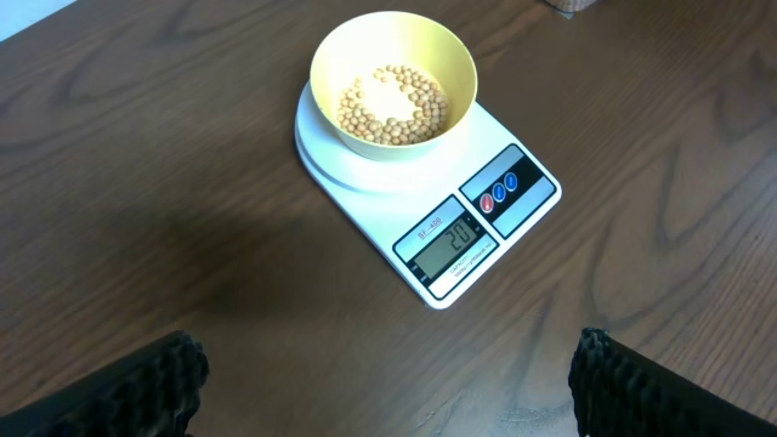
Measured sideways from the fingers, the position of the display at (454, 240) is 4.9 cm to the right.
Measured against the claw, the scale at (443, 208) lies right.
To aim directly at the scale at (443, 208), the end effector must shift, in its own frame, down.
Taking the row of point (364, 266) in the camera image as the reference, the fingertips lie below it.
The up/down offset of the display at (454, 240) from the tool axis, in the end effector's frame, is 7.7 cm down.
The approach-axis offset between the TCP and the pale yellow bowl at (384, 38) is 27.3 cm.
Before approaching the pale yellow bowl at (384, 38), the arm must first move 0.6 cm to the left and 6.4 cm up.
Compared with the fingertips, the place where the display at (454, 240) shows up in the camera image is higher.
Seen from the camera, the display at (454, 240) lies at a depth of 30.5 cm.
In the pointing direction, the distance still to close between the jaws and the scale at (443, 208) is 21.2 cm.
